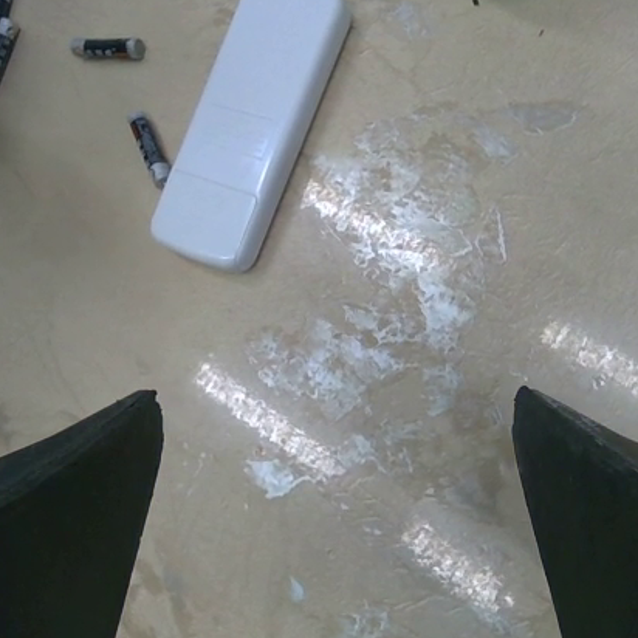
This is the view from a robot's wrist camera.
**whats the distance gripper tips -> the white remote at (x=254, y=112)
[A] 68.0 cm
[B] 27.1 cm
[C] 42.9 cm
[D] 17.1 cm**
D

